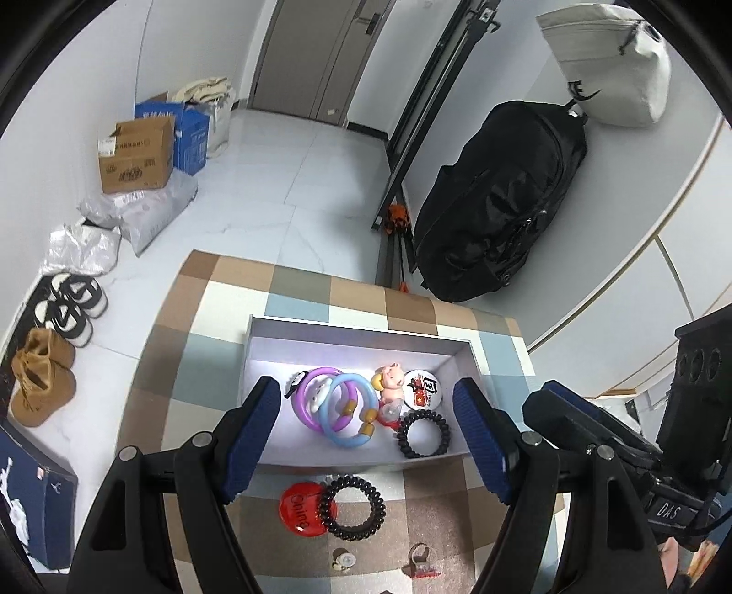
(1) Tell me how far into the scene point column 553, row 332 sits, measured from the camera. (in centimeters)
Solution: ~44.1 cm
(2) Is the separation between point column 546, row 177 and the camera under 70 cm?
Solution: Yes
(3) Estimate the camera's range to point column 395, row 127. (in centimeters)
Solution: ~201.6 cm
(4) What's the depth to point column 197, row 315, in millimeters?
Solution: ~227 mm
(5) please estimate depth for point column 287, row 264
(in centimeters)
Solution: ~89.5 cm
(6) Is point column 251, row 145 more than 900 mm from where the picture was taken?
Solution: Yes
